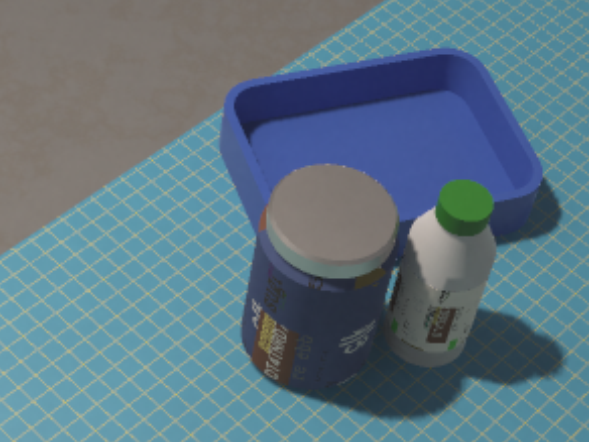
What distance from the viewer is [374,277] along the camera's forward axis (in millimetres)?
896

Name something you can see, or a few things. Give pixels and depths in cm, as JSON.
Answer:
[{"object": "bottle", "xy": [442, 277], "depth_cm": 92.4}, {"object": "jar", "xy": [319, 275], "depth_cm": 88.5}]

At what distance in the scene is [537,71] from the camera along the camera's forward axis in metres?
1.161

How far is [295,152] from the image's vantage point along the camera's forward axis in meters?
1.079

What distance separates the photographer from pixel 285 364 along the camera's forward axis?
3.102 feet

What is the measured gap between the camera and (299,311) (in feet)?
2.975

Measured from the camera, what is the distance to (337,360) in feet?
3.091

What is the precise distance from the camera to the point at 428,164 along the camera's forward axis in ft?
3.567
